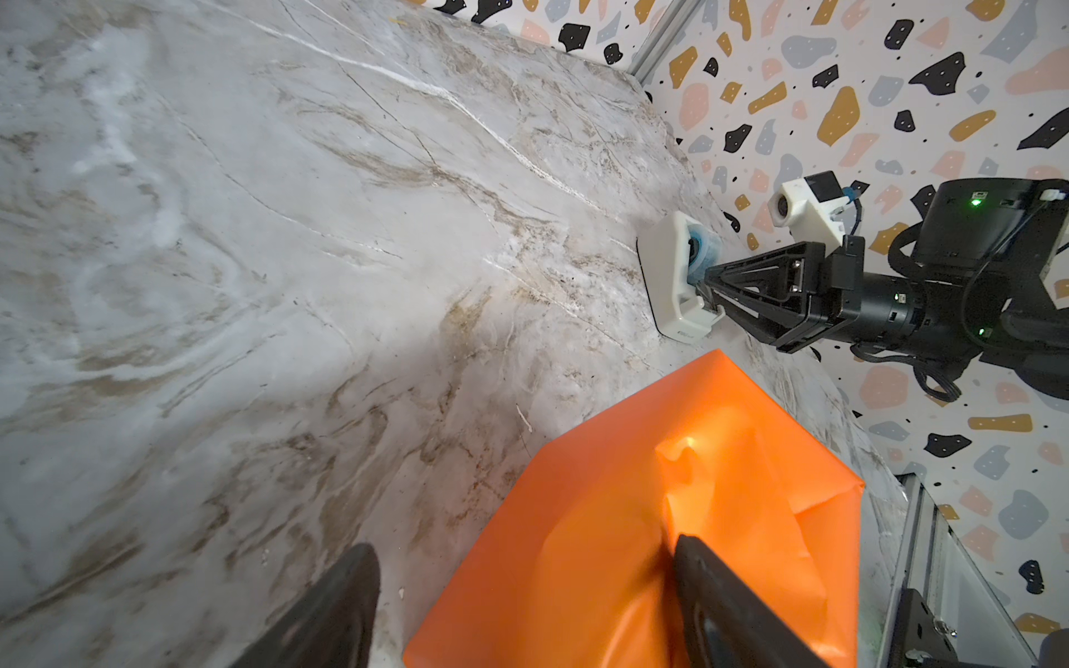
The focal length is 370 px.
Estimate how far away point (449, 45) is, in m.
0.379
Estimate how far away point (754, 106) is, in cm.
56.8
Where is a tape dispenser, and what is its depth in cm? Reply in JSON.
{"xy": [672, 276], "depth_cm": 35.3}
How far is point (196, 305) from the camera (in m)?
0.177
